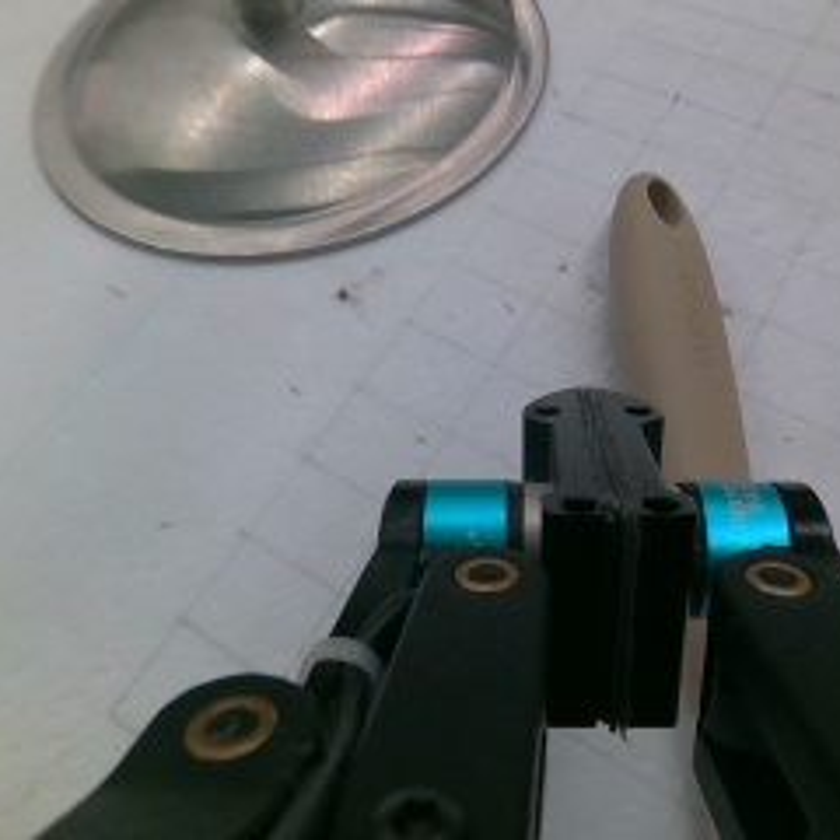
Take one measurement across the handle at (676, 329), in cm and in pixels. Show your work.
Actual span: about 2.1 cm
Endpoints: (617, 342), (720, 321)
Apparent span = sqrt((720 - 617)^2 + (342 - 321)^2) = 105 px
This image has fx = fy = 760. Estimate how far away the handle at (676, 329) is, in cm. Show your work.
Distance from the camera = focal length * actual span / apparent span = 760 * 2.1 / 105 = 15.2 cm
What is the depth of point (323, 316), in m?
0.179
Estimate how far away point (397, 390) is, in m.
0.168
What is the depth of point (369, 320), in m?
0.178
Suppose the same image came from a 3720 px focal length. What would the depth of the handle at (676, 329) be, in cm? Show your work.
Distance from the camera = focal length * actual span / apparent span = 3720 * 2.1 / 105 = 74.4 cm
